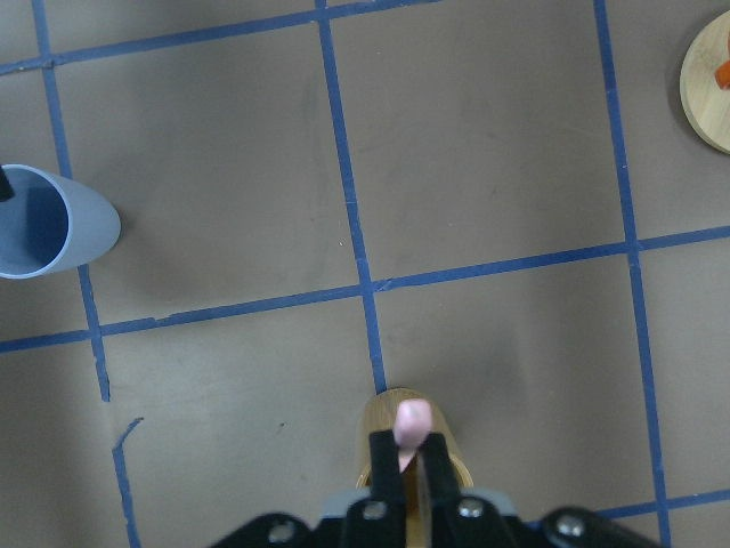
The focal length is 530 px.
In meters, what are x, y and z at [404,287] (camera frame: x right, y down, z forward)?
(0.033, 0.012, 0.471)

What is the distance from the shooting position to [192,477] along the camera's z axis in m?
0.483

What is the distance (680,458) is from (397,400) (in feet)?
0.889

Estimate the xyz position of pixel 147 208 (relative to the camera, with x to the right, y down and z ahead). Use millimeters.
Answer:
(-193, -58, 466)

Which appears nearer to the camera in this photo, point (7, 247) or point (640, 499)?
point (7, 247)

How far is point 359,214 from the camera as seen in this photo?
46.7 centimetres

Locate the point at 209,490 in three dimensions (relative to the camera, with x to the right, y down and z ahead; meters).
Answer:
(-0.144, 0.197, 0.484)

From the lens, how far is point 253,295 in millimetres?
471

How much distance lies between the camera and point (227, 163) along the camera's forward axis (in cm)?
46.3

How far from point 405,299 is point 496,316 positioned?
0.083 m

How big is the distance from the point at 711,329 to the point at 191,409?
1.552 ft

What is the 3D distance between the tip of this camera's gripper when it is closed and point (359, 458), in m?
0.267

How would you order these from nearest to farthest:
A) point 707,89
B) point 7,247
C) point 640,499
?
point 7,247 → point 707,89 → point 640,499

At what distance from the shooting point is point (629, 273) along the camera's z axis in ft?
1.543

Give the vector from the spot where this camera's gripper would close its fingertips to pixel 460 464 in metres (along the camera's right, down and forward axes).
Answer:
(0.051, 0.070, 0.197)

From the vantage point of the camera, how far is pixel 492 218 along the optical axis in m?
0.467

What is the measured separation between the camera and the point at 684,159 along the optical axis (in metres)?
0.463

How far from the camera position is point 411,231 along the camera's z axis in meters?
0.467

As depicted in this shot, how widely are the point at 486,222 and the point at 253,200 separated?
0.205 metres

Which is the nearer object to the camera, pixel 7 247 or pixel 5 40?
pixel 7 247

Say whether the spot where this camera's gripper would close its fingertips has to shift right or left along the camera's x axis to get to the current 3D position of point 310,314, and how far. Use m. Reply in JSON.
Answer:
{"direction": "left", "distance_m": 0.062}

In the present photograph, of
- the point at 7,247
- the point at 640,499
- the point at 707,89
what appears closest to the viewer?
the point at 7,247

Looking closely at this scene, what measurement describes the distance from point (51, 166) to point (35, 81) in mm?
74

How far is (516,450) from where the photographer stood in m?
0.482

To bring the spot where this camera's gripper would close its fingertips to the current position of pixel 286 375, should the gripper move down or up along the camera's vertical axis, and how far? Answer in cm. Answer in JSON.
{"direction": "down", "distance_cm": 3.3}

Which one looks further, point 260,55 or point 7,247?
point 260,55

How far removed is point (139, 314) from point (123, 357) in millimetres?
42
